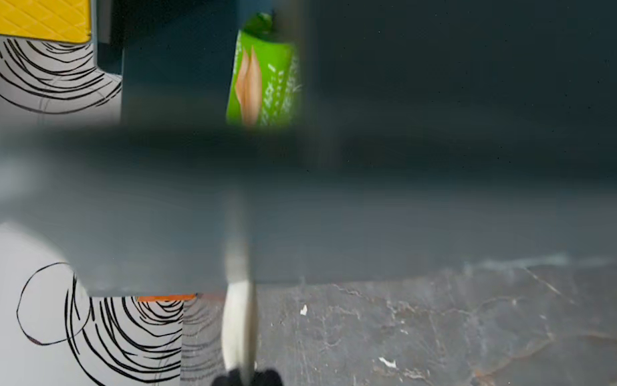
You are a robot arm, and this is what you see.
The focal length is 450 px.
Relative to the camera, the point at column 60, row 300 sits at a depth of 0.734 m.
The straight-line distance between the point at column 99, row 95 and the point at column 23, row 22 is 0.707 m.
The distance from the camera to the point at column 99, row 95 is 0.795 m.
